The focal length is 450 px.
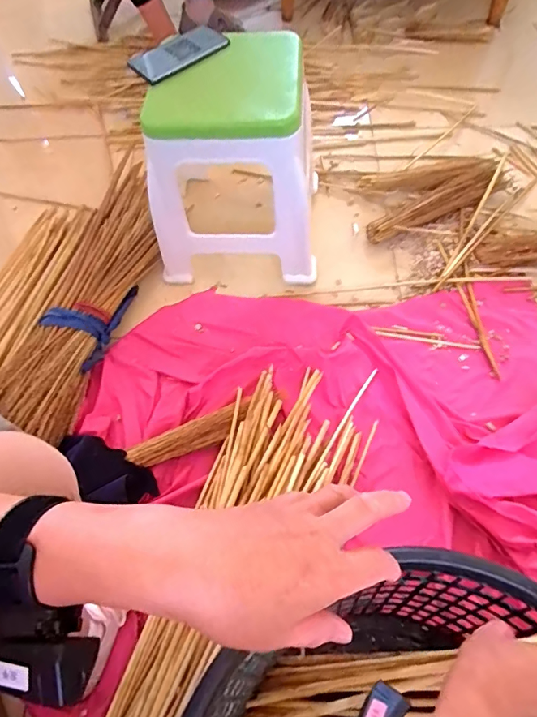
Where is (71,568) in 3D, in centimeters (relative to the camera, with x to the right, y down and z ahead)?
(-9.6, 10.3, 22.1)

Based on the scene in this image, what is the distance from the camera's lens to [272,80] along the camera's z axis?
855 mm

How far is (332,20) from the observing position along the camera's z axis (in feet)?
4.603

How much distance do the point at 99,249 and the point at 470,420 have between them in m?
0.787

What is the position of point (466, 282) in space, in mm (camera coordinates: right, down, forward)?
(394, -151, 906)

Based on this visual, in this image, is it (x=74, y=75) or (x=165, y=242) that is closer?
(x=165, y=242)

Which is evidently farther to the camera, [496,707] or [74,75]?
[74,75]

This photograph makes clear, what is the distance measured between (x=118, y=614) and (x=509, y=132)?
1286mm

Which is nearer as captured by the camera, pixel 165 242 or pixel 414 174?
pixel 165 242

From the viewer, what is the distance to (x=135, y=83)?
123.4 cm

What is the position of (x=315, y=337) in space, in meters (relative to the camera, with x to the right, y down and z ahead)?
(0.089, -0.041, 0.856)

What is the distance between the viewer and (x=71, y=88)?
4.540ft

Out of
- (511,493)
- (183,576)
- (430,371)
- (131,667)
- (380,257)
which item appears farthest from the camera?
(380,257)

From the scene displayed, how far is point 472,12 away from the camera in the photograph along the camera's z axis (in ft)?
4.351

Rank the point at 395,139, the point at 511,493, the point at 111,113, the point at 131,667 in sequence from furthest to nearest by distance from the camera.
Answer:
the point at 111,113 > the point at 395,139 > the point at 511,493 > the point at 131,667

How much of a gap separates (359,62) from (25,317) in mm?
1110

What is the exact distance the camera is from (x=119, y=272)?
904 millimetres

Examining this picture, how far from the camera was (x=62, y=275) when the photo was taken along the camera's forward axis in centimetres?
93.9

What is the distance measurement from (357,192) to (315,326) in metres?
0.384

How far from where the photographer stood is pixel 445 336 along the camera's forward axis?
85.9cm

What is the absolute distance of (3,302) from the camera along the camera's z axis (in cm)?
94.7

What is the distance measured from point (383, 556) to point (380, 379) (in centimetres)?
55.4

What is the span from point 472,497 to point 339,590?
0.490 m
